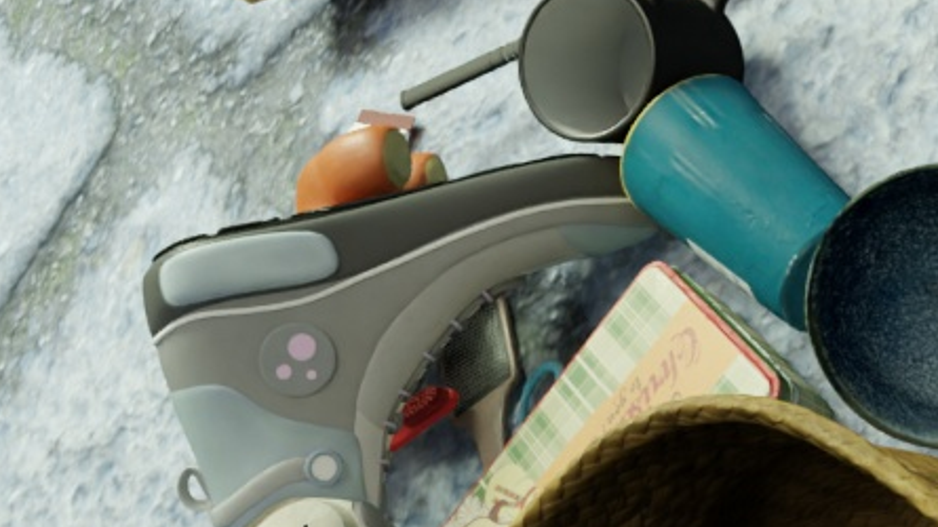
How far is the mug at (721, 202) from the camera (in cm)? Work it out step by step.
Endpoints: (679, 82), (800, 328)
Real size ≈ 12.5 cm
Size in pixels = sqrt((800 - 679)^2 + (328 - 82)^2) = 274 px
Focal length ≈ 1930 px
Depth = focal length * real size / size in pixels = 1930 * 12.5 / 274 = 88.0 cm
